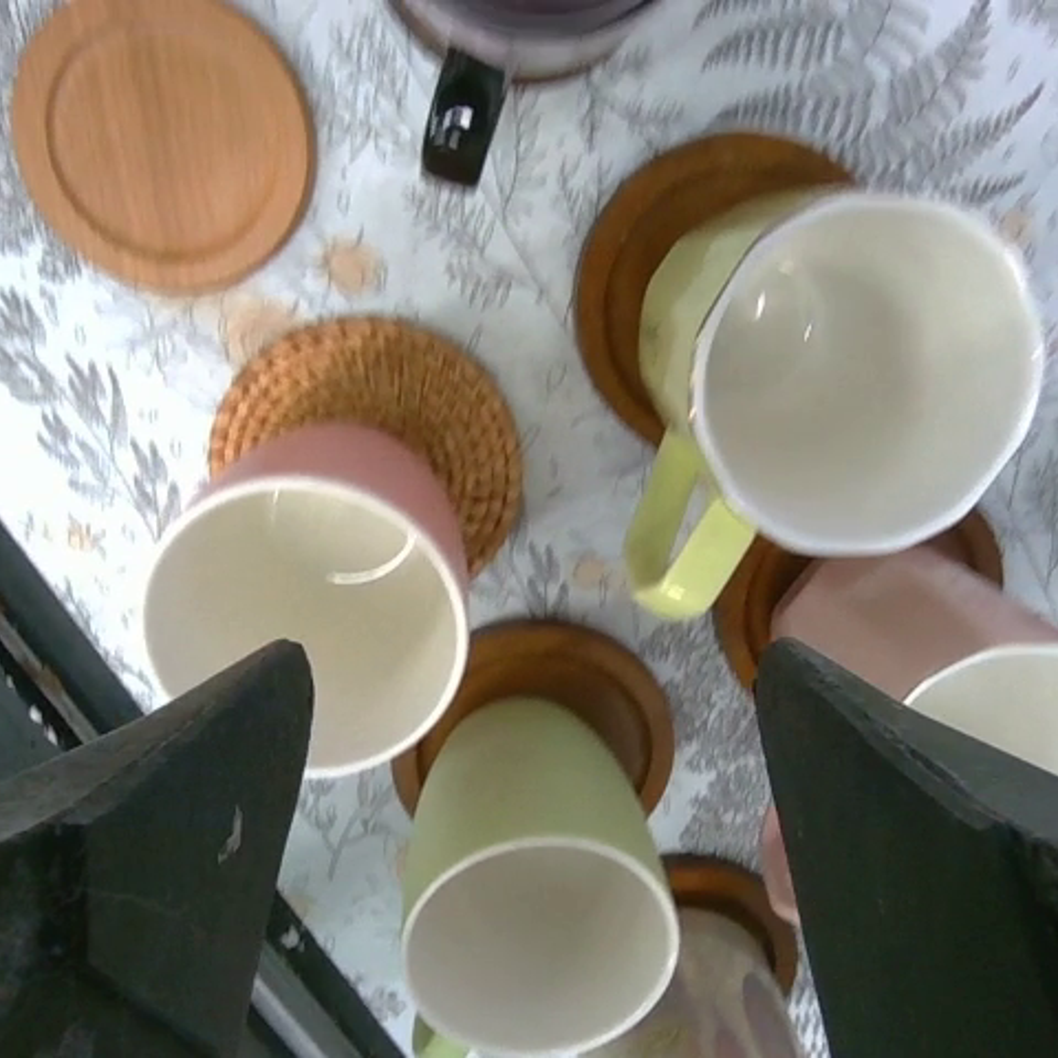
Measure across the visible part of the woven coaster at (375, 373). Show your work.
Real size ≈ 10.1 cm
Edge pixels: (240, 373), (522, 477)
Apparent size = √((522 − 240)² + (477 − 373)²) = 301 px
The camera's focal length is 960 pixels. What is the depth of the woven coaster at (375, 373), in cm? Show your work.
Distance from the camera = focal length × real size / apparent size = 960 × 10.1 / 301 = 32.2 cm
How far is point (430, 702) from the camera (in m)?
0.25
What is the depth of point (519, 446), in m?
0.34
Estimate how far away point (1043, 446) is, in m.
0.35
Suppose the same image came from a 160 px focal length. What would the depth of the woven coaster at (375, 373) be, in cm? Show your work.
Distance from the camera = focal length × real size / apparent size = 160 × 10.1 / 301 = 5.4 cm
